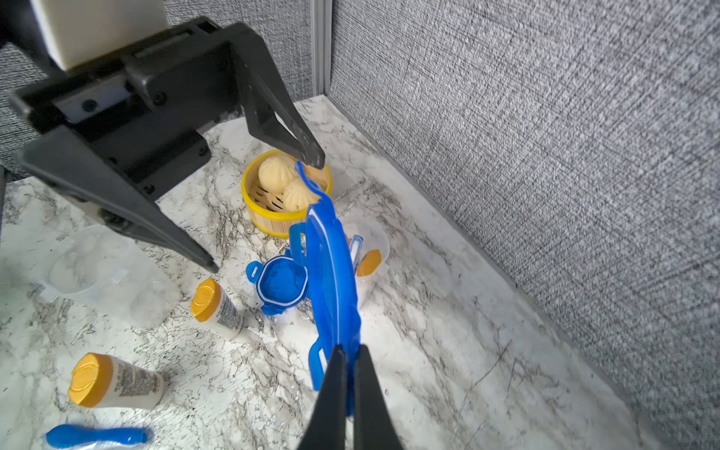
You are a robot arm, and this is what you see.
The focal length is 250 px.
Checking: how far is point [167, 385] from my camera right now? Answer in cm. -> 32.8
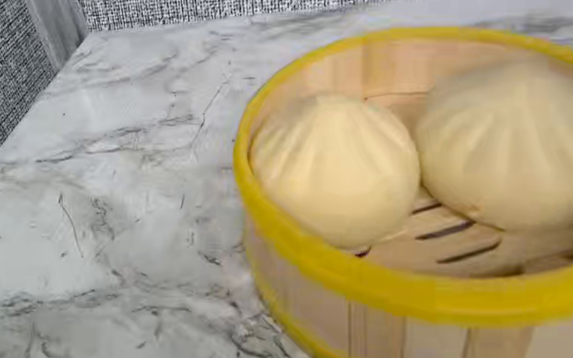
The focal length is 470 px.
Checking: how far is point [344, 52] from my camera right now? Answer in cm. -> 27.1
